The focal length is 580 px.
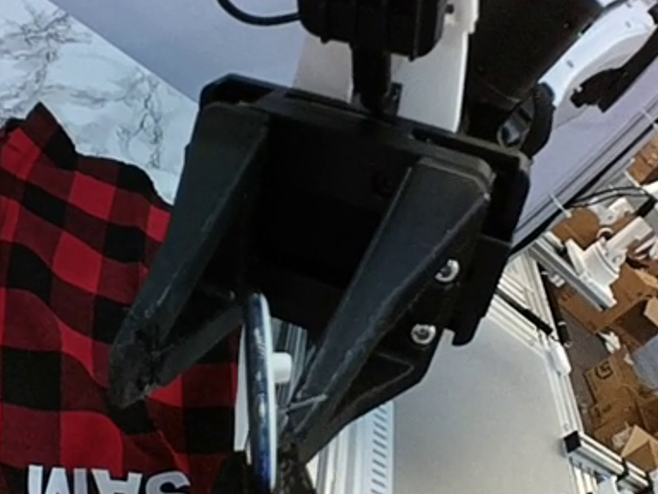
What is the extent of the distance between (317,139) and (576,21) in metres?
0.11

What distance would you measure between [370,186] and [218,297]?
0.05 meters

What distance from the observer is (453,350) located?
0.77 m

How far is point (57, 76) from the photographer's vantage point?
21.15 inches

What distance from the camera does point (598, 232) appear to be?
1.42m

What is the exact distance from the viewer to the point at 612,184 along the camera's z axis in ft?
2.60

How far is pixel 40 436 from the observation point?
0.997 feet

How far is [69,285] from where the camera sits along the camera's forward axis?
396 millimetres

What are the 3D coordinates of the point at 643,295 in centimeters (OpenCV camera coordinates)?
(226.8, 40.1, 382.5)

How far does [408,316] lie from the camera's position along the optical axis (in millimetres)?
157

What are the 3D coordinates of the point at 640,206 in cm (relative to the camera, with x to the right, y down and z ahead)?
(47.8, -4.9, 81.4)

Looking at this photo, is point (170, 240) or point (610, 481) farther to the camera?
point (610, 481)

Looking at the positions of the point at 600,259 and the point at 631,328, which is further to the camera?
the point at 631,328

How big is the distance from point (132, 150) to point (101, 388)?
10.83 inches

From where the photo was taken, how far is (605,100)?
0.46 metres

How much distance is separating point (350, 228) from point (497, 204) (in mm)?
43

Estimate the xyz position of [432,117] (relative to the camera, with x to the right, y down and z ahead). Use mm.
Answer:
(31, -37, 167)

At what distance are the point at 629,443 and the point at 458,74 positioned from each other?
298.5 cm

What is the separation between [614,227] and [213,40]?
43.12 inches

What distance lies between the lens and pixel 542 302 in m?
1.14

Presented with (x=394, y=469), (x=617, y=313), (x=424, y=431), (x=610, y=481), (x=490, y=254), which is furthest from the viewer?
(x=617, y=313)

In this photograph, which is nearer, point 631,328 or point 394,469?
point 394,469

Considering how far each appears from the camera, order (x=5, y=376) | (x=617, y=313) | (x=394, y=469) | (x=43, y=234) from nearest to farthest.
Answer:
(x=5, y=376)
(x=43, y=234)
(x=394, y=469)
(x=617, y=313)
